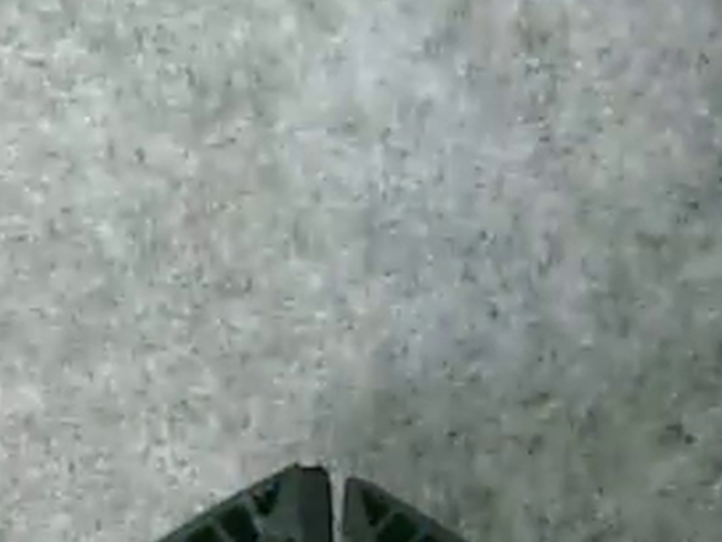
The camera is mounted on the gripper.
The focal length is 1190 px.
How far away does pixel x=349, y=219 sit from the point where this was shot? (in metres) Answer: Roughly 0.143 m from the viewpoint.
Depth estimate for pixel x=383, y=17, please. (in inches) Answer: It's about 5.7 in away.
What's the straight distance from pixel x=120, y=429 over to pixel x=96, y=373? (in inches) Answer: It comes to 0.3 in.
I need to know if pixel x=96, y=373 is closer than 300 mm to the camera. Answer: Yes
